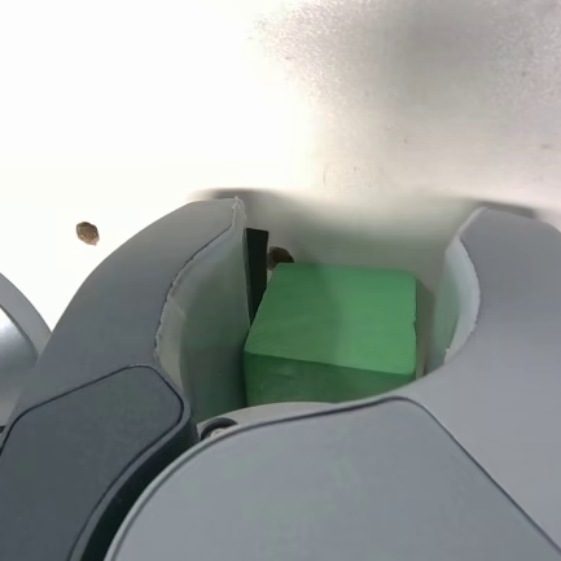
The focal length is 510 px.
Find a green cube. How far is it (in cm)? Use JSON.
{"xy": [333, 331], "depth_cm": 11.9}
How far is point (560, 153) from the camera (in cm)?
11.5
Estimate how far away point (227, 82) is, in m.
0.13
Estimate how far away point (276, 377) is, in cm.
11.7
